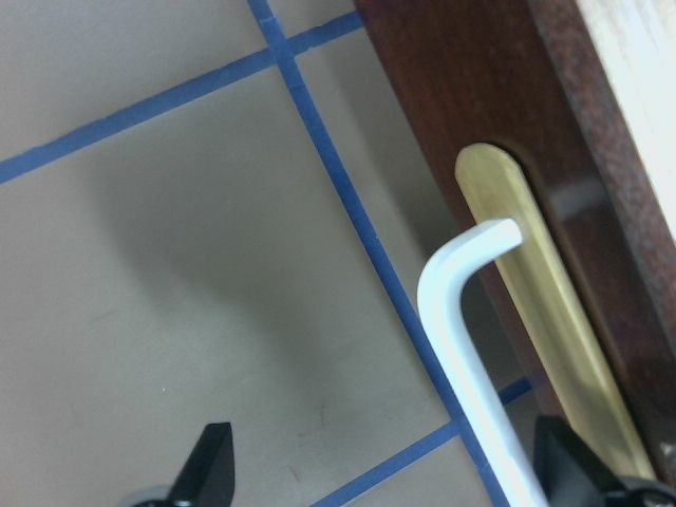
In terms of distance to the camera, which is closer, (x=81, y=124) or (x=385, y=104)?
(x=81, y=124)

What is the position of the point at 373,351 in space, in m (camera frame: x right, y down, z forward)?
(0.019, 0.056, 0.285)

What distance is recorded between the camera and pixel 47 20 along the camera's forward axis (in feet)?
0.805

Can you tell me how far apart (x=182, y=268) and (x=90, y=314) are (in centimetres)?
5.1

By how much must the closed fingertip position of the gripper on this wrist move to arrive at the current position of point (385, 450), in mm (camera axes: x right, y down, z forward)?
(14, 57, 128)

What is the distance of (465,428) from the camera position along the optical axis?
0.298 meters

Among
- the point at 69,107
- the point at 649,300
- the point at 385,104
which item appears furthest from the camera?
the point at 385,104

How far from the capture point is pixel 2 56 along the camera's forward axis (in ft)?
0.794

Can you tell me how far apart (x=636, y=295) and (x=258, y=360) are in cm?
19.9

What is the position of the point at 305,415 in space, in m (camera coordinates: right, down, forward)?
(-0.020, 0.091, 0.278)

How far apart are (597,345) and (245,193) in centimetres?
18.9

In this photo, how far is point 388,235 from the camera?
11.19 inches

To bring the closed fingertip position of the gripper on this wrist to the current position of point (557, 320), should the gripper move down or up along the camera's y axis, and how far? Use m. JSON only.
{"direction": "up", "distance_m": 0.038}

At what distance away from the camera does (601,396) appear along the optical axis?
5.59 inches

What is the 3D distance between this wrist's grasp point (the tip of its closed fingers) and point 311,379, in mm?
122

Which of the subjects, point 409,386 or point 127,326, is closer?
point 127,326

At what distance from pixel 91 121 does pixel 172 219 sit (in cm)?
6.3

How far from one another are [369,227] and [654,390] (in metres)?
0.175

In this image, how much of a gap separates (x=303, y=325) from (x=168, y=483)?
0.111 meters

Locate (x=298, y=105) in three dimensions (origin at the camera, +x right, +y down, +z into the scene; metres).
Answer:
(-0.024, -0.083, 0.272)

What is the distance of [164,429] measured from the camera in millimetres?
263

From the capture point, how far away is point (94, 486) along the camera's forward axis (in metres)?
0.257

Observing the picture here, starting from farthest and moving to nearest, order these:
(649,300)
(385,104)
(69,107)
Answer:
(385,104) > (69,107) > (649,300)

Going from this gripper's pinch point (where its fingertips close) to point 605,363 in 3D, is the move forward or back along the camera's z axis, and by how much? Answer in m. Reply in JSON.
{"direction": "back", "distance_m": 0.021}

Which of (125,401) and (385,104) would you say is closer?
(125,401)

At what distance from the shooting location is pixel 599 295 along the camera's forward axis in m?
0.131

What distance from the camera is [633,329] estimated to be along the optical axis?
12.6 cm
